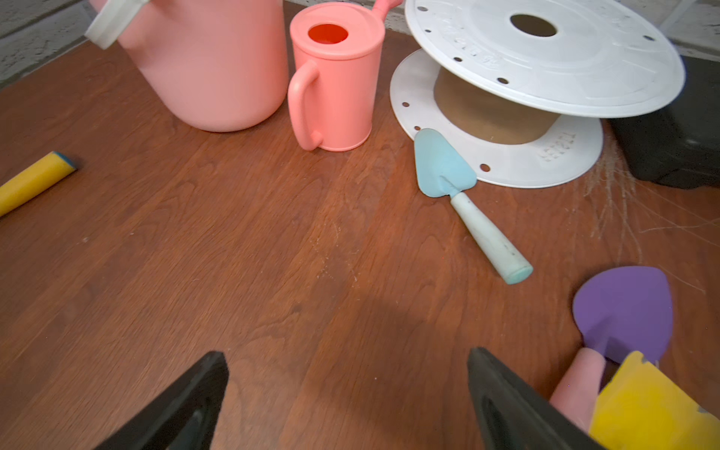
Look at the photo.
Estimate how far from the lens the spot at (516, 268) is. Roughly is fine. Tell me briefly. -> Around 222 mm.
I'd like to know which is nearer the camera: the spot at (308, 156) or the spot at (177, 310). Answer in a sentence. -> The closer one is the spot at (177, 310).
Measure the straight-line distance from the spot at (548, 276) to the spot at (308, 156). Roughly is fine. Answer in a sentence. -> That's roughly 296 mm.
